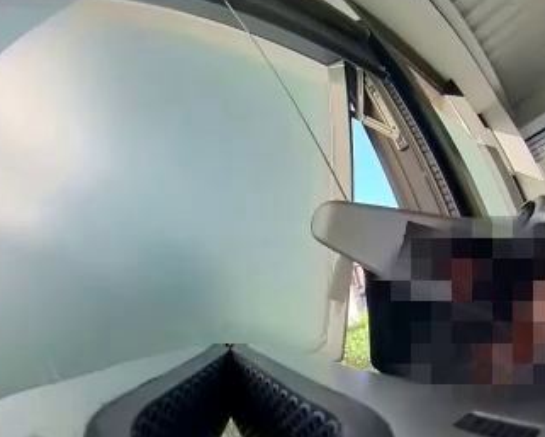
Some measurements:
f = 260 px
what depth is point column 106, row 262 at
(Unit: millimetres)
Roughly 345mm from the viewpoint.

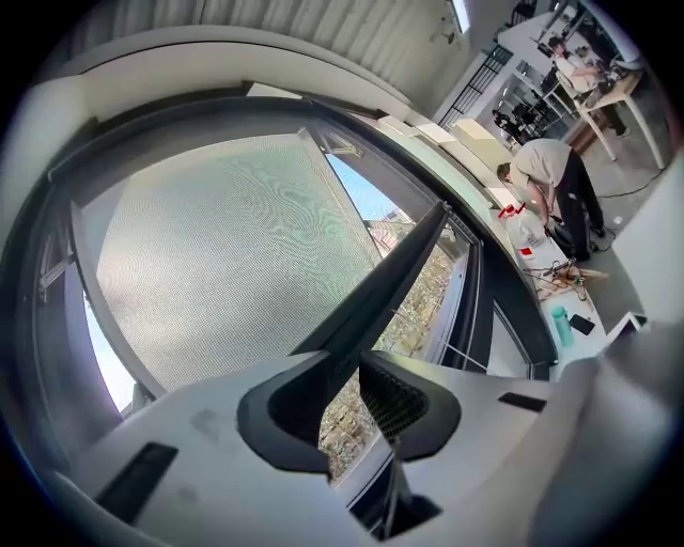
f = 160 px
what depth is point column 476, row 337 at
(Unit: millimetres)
Roughly 185mm from the viewpoint.

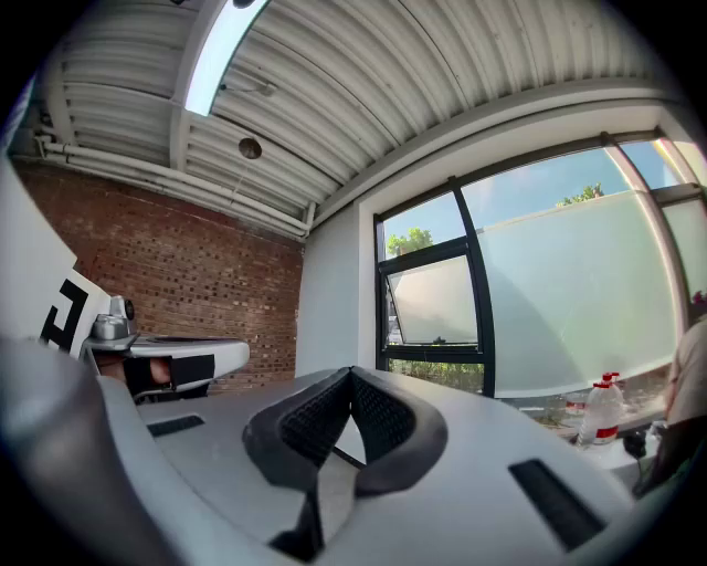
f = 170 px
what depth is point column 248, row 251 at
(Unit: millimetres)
Roughly 1867mm from the viewpoint.

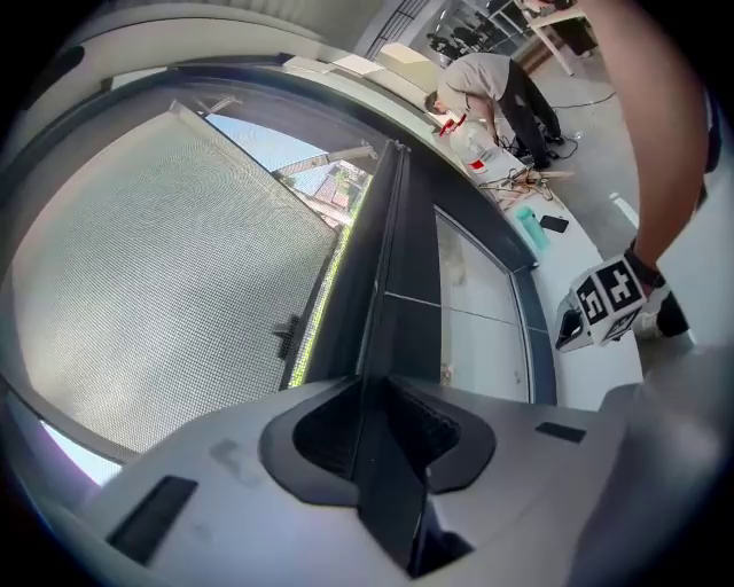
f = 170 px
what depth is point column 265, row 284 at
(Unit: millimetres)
Roughly 415mm from the viewpoint.

